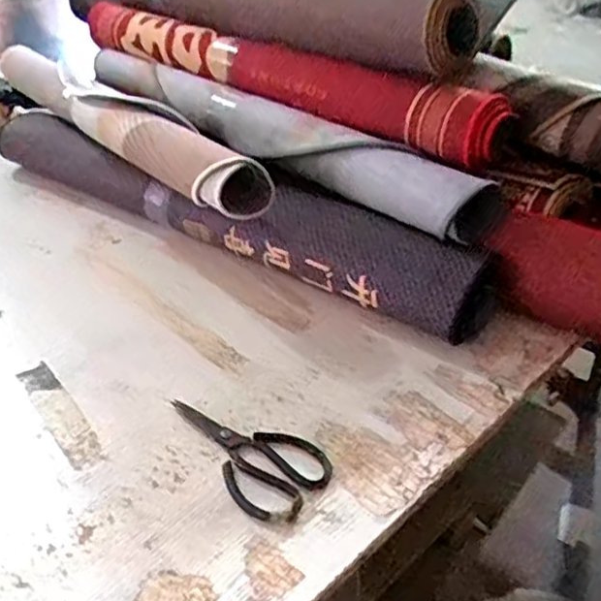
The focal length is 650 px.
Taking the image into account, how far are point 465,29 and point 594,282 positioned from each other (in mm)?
393

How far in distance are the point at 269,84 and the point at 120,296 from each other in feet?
1.46

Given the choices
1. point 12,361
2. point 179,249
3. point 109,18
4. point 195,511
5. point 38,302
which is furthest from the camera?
point 109,18

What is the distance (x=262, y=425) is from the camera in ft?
2.47

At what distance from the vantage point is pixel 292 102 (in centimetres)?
109.2

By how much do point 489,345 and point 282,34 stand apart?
0.70 meters

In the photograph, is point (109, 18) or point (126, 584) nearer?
point (126, 584)

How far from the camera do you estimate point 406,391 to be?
0.82 m

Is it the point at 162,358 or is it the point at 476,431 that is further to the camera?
the point at 162,358

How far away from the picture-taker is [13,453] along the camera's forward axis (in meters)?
0.72

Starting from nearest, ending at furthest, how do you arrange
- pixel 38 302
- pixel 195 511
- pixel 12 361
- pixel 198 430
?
1. pixel 195 511
2. pixel 198 430
3. pixel 12 361
4. pixel 38 302

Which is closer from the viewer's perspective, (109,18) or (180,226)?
(180,226)

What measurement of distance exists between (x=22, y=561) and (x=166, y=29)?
99.2cm

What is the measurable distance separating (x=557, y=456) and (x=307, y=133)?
3.529ft

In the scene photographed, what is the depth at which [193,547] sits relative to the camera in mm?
632

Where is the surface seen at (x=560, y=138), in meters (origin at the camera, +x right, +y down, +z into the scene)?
(0.363, -0.227, 0.921)

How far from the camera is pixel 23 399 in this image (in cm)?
78.3

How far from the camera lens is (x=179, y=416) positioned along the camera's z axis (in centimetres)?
76.0

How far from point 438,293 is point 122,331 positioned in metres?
0.44

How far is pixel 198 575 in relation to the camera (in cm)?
60.9

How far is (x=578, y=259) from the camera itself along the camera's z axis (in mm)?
905

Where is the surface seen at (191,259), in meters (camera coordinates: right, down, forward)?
(-0.174, -0.066, 1.033)

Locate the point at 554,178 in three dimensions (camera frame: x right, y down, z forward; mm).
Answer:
(393, -188, 1020)
